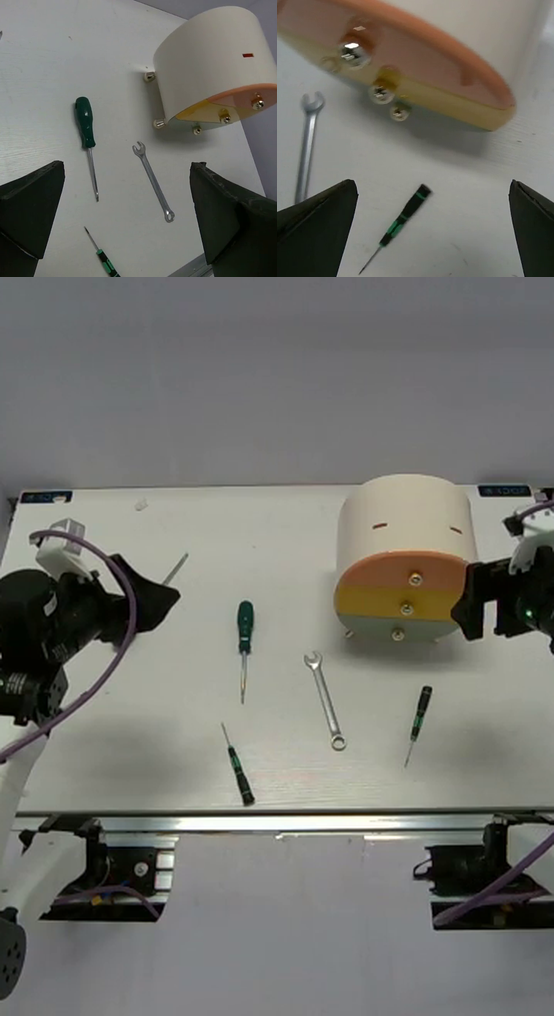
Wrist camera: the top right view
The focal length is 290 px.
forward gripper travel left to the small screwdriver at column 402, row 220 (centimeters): 8.9
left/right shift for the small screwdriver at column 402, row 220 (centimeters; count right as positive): -5.0
